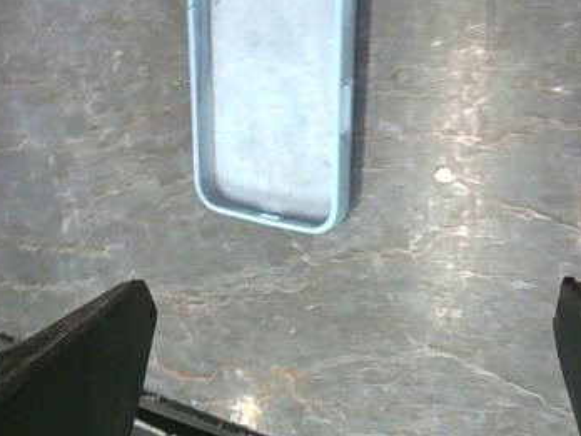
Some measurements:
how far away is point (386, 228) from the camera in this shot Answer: 0.299 meters
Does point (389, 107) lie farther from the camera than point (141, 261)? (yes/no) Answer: No
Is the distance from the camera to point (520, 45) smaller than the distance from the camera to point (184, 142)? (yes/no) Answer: Yes
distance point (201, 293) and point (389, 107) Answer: 0.143 meters
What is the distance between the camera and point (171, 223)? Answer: 0.366 meters
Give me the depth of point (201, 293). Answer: 0.367 meters
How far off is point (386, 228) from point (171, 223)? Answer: 0.120 meters
